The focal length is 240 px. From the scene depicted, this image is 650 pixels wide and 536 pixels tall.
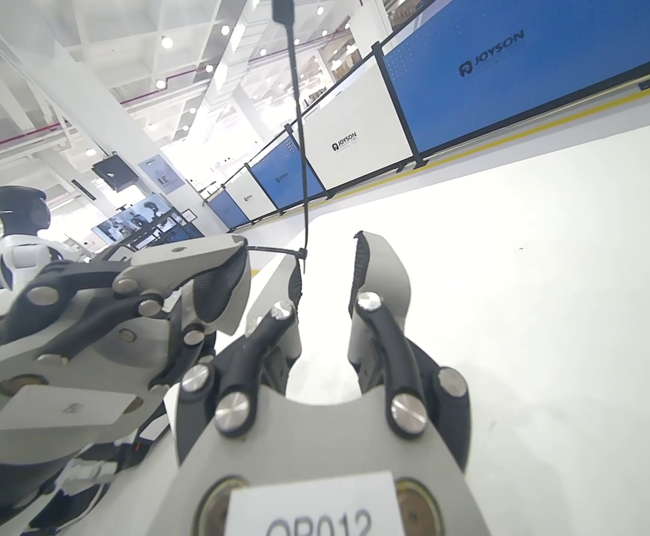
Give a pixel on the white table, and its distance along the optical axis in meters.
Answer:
(509, 229), 0.271 meters

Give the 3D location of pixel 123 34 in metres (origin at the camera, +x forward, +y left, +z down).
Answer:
(4.320, 3.983, -4.304)

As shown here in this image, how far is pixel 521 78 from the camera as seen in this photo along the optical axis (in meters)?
1.577

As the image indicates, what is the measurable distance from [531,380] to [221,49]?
25.843 feet

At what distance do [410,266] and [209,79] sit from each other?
779.6 centimetres

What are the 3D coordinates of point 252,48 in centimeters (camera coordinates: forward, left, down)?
(534.0, 179.5, -491.1)

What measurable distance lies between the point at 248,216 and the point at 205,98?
3.692m

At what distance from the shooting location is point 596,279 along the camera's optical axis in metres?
0.184

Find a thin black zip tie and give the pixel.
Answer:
(300,132)

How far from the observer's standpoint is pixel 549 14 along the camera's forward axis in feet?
4.368

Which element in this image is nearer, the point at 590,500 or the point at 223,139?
the point at 590,500

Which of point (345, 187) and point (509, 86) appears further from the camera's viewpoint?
point (345, 187)

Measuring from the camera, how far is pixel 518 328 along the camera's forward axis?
0.188 metres

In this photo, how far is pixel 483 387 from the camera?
0.556 feet

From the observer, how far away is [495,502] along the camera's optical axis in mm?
125

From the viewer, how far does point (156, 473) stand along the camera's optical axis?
3.913ft

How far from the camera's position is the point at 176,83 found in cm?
549.7

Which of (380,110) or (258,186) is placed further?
(258,186)

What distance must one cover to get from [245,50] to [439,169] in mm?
6041
